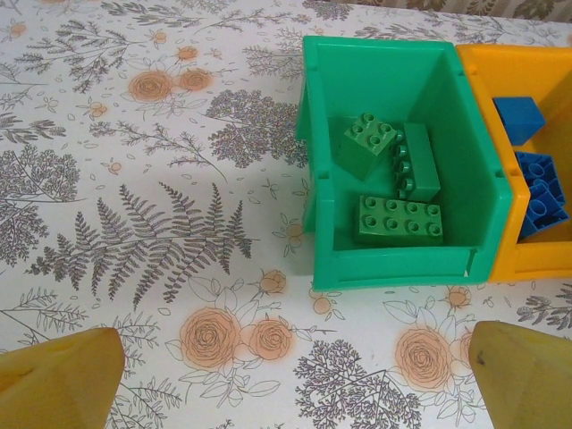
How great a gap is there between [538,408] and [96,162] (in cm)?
31.5

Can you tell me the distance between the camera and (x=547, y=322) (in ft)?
0.849

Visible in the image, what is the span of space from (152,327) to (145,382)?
0.112 ft

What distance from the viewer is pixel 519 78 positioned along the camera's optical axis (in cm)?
29.6

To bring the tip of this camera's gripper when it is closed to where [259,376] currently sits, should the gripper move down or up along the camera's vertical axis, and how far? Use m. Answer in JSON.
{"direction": "down", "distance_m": 0.071}

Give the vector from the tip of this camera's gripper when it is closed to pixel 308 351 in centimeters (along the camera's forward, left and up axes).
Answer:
(14.2, -1.2, -5.8)

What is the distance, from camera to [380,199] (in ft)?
0.878

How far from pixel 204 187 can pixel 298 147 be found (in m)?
0.091

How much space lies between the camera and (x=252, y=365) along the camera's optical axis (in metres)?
0.228

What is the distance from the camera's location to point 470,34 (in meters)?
0.408

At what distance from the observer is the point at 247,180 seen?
0.291m

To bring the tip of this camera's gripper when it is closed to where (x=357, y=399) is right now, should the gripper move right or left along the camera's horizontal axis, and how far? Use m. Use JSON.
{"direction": "right", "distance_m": 0.043}

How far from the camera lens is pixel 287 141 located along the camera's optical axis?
0.313 metres

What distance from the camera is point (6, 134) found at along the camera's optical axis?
293 mm

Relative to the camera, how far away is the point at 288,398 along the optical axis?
0.222 metres

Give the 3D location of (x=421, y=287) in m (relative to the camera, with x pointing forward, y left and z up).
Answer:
(0.263, -0.100, -0.055)

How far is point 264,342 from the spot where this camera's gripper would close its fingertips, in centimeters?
15.2

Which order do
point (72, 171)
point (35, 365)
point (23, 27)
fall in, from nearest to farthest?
point (35, 365) < point (72, 171) < point (23, 27)

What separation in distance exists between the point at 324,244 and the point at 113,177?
7.34 inches

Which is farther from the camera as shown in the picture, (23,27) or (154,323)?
(23,27)

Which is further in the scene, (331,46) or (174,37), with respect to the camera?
(174,37)

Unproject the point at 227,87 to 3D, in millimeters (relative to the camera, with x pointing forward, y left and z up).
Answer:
(337, 60, 124)

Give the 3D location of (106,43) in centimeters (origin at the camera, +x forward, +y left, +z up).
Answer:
(35.1, 18.5, 17.5)

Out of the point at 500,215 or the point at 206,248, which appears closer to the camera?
the point at 500,215

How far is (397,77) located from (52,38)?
0.339 metres

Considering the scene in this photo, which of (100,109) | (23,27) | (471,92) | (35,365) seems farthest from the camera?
(23,27)

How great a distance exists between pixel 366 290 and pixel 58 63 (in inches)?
13.96
